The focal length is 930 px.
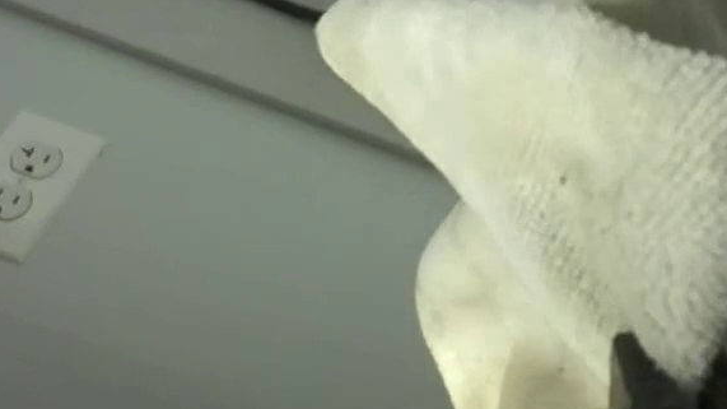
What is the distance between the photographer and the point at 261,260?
0.690 m

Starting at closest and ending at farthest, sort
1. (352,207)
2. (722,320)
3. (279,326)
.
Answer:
(722,320), (279,326), (352,207)

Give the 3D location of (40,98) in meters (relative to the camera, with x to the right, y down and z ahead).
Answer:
(-0.241, -0.078, 0.758)

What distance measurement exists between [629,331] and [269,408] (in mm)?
497

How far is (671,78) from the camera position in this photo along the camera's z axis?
15.0cm

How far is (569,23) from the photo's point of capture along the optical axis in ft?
0.523

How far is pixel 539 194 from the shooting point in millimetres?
165

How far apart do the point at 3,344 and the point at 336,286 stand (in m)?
0.221

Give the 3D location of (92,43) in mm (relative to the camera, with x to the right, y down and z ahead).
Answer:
(-211, -125, 791)

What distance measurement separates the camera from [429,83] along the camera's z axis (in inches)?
6.84

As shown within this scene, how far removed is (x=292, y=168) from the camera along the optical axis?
0.738 m

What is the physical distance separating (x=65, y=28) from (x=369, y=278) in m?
0.327

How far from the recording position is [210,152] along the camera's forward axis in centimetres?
74.1

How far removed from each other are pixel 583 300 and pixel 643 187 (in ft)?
0.076

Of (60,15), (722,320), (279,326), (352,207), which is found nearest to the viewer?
(722,320)

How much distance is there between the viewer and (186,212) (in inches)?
27.96

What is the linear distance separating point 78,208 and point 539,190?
0.588 meters

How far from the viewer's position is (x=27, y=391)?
62.6 cm

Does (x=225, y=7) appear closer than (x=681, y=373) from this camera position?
No

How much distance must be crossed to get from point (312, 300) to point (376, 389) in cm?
8.2

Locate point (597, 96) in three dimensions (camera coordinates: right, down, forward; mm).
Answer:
(40, -18, 156)

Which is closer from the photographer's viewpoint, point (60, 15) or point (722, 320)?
point (722, 320)
